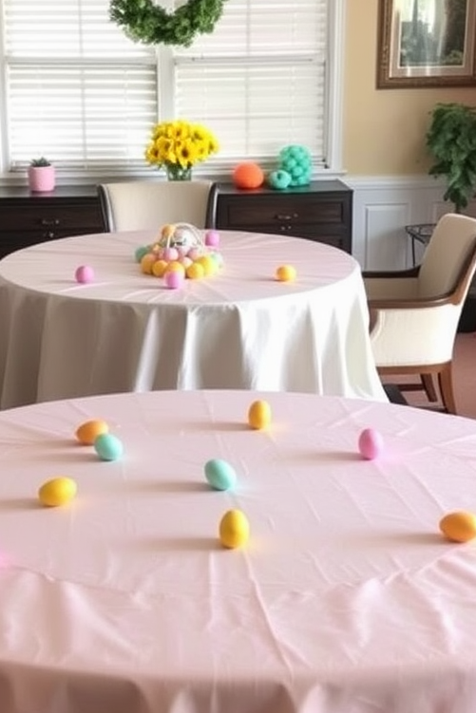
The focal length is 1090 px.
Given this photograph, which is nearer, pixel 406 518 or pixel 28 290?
pixel 406 518

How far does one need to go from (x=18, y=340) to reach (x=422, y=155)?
321cm

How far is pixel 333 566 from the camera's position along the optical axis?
170cm

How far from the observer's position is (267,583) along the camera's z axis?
164cm

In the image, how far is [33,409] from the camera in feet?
7.93

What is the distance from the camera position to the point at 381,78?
233 inches

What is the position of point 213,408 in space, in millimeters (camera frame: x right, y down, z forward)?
(-56, 116, 2451)

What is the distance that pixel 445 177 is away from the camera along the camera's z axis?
5.96 meters

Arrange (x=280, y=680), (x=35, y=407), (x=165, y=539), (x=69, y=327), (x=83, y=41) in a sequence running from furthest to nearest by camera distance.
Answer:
(x=83, y=41) → (x=69, y=327) → (x=35, y=407) → (x=165, y=539) → (x=280, y=680)

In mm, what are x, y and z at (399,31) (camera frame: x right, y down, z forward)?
(869, -1751, 5837)

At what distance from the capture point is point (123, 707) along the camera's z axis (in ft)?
4.57

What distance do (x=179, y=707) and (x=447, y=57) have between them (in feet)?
16.8

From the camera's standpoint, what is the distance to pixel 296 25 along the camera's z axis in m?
5.86

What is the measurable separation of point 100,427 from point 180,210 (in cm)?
305

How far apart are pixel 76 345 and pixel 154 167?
2710 millimetres

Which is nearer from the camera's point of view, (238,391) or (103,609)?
(103,609)

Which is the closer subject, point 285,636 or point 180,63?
point 285,636

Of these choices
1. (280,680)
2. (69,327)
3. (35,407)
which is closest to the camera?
(280,680)

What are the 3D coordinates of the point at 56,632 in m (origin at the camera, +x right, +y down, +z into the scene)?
(-0.25, 0.37, 1.49)

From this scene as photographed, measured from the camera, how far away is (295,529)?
1836 mm

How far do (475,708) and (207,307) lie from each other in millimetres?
1997

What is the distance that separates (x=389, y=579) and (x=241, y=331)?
1.75 metres

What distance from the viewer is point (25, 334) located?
3551mm
